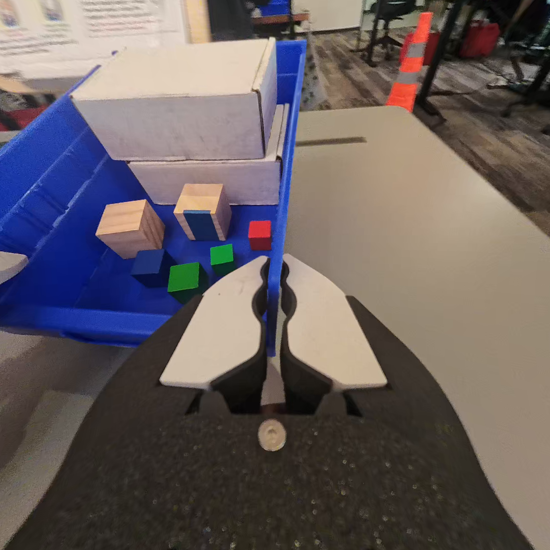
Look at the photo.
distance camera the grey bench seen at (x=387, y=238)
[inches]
By my estimate, the grey bench seen at (x=387, y=238) is 11.1 inches from the camera.
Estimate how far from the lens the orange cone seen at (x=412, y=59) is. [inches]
The orange cone seen at (x=412, y=59) has a depth from the camera of 52.4 inches.
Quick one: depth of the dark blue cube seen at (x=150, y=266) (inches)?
The z-distance from the camera to the dark blue cube seen at (x=150, y=266) is 7.7 inches.
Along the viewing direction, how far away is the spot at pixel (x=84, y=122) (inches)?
The spot at pixel (x=84, y=122) sits 8.6 inches from the camera.
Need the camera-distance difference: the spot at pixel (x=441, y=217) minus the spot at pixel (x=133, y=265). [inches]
The difference in camera distance, the spot at pixel (x=441, y=217) minus the spot at pixel (x=133, y=265), is 4.0 inches.
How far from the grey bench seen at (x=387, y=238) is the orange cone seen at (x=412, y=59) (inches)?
Measured point to point, the orange cone seen at (x=412, y=59) and the grey bench seen at (x=387, y=238) are 67.7 inches apart.
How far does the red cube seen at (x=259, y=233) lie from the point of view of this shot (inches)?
Relative to the camera, the red cube seen at (x=259, y=233) sits at a depth of 8.3 inches.
